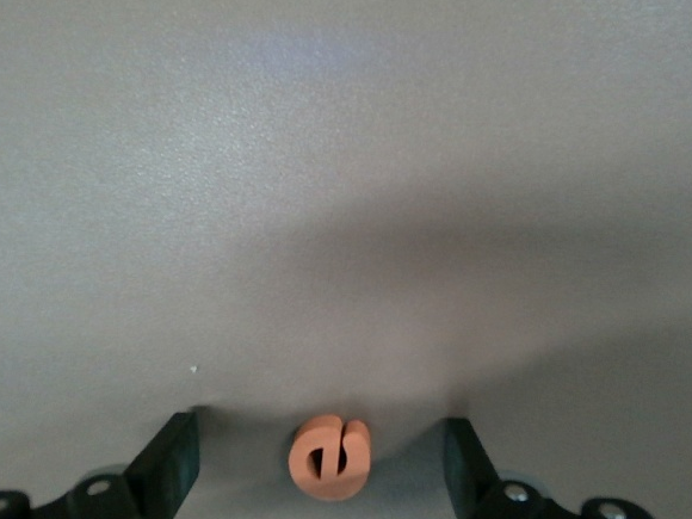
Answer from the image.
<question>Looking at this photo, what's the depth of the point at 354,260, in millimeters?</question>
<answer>Roughly 142 millimeters</answer>
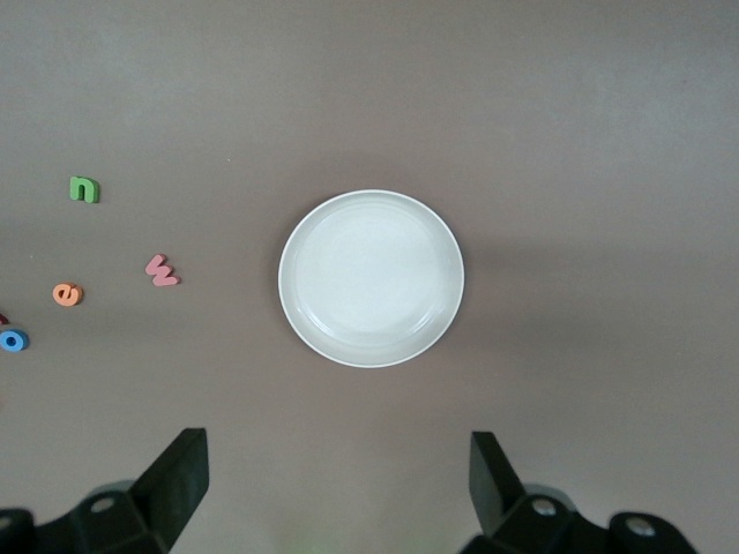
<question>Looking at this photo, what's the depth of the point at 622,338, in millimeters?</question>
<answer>Roughly 539 millimeters</answer>
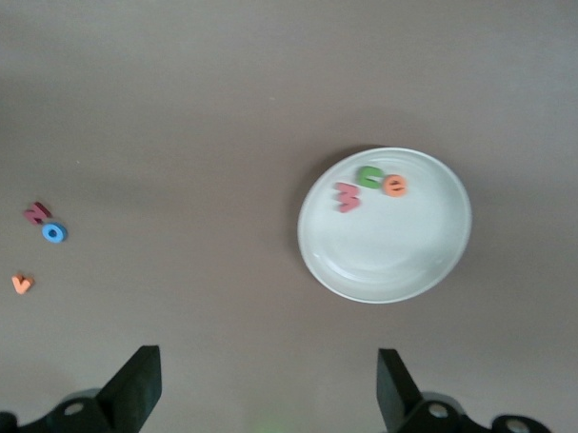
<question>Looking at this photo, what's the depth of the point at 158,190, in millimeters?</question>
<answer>Roughly 445 millimeters</answer>
